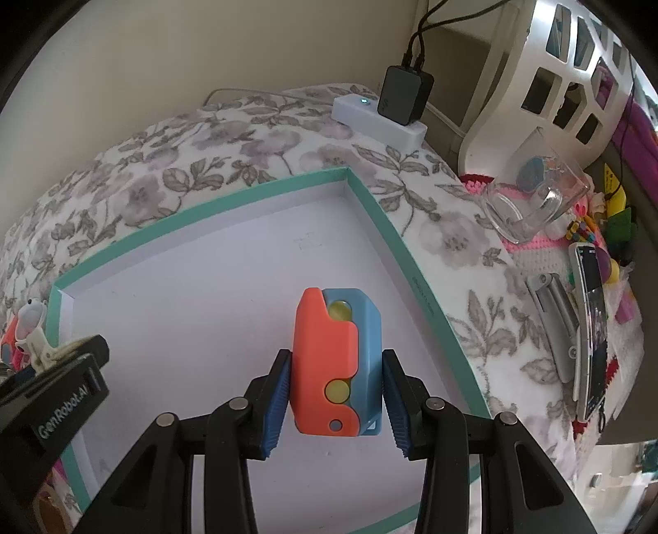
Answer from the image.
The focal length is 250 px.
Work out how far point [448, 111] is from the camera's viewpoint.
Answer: approximately 29.7 centimetres
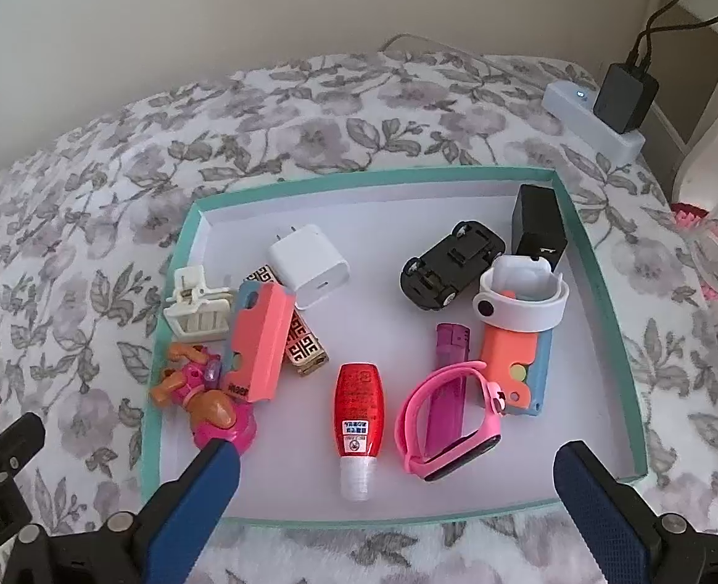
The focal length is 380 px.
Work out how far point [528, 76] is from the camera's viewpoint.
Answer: approximately 39.2 centimetres
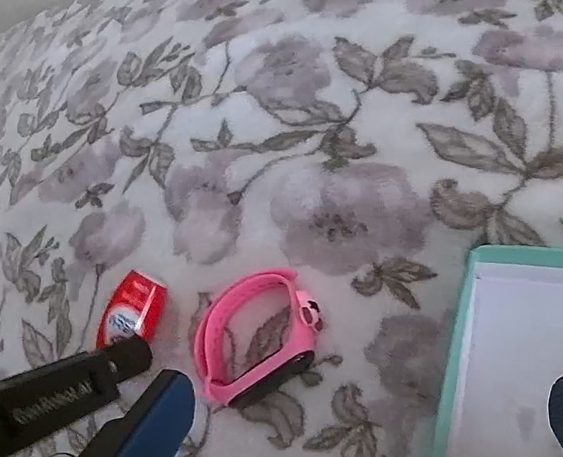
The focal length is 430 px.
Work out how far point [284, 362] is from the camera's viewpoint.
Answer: approximately 17.3 centimetres
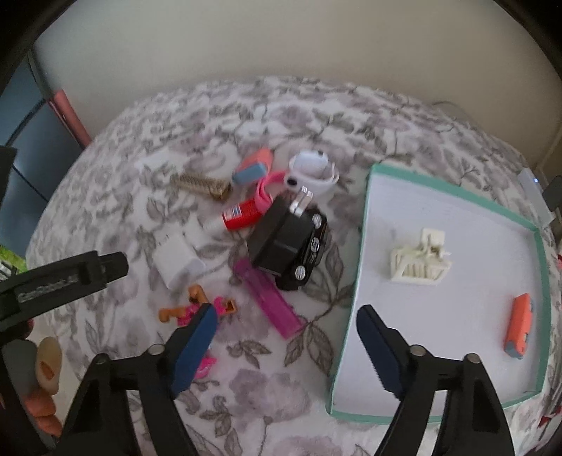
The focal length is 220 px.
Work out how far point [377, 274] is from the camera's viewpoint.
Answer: approximately 18.2 centimetres
